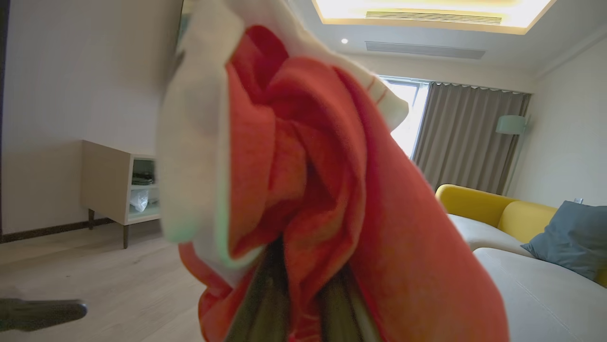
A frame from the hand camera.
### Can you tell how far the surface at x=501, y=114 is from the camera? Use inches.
116.4

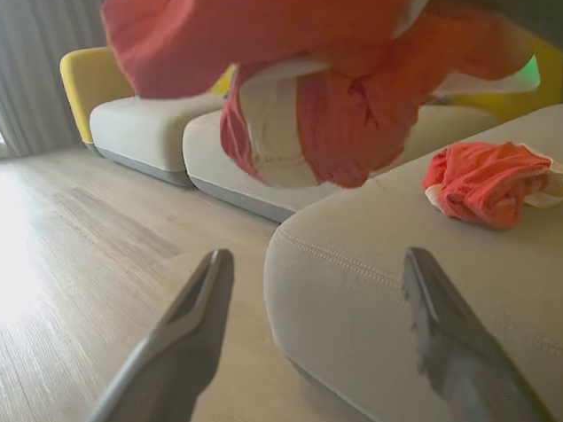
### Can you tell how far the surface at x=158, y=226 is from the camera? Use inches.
64.1

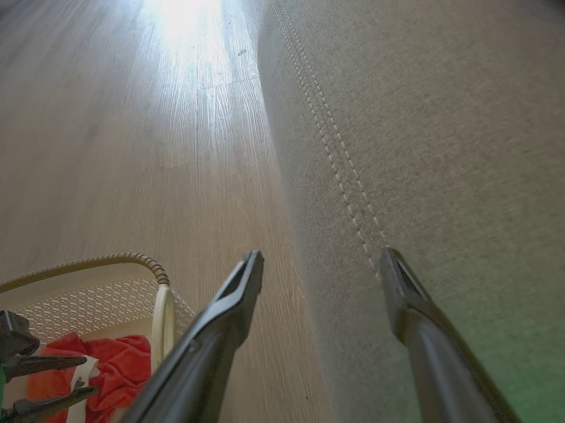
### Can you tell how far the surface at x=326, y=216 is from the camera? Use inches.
5.4

